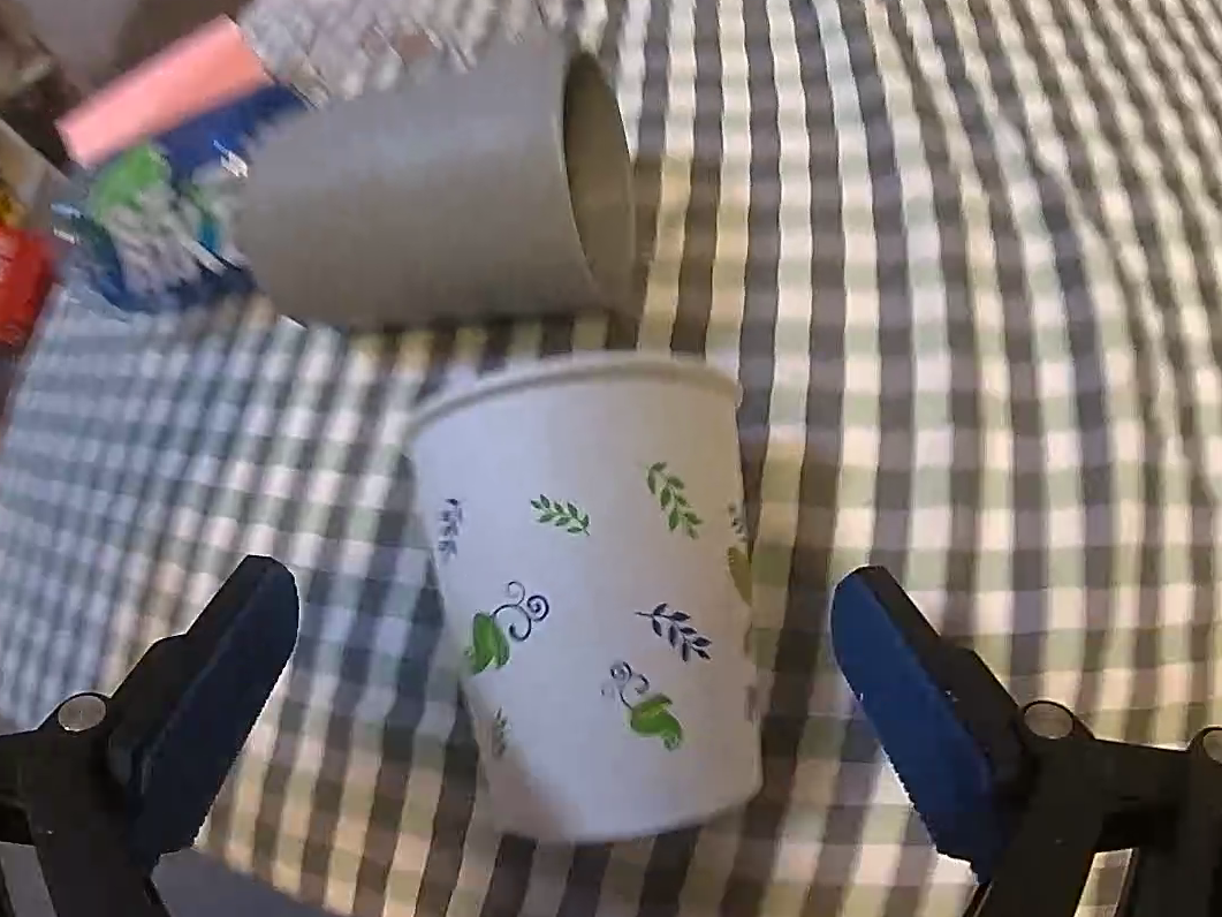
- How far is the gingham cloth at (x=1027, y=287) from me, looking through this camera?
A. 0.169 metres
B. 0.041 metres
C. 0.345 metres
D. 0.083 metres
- A
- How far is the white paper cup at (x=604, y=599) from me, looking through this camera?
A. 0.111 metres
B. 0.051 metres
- A
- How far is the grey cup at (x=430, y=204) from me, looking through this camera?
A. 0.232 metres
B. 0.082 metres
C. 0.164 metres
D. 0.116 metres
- C
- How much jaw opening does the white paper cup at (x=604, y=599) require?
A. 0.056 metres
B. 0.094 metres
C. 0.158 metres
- A
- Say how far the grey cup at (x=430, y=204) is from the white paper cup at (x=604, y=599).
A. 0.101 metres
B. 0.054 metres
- A
